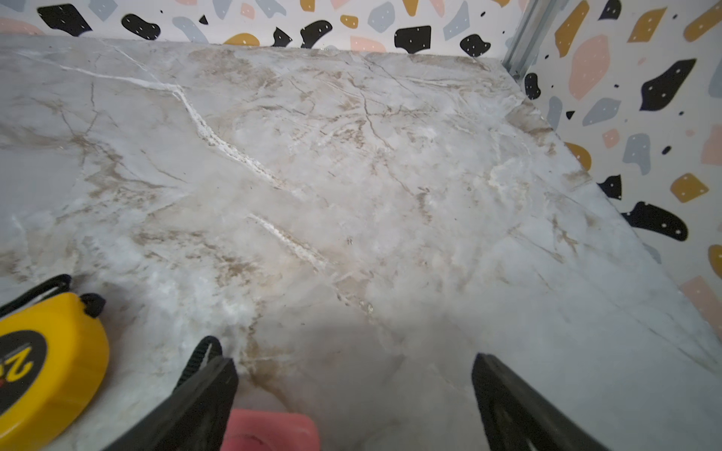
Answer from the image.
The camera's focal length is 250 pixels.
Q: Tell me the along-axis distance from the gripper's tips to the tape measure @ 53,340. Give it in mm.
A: The tape measure @ 53,340: 11 millimetres.
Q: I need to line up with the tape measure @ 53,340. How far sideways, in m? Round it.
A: It comes to 0.13 metres to the left.
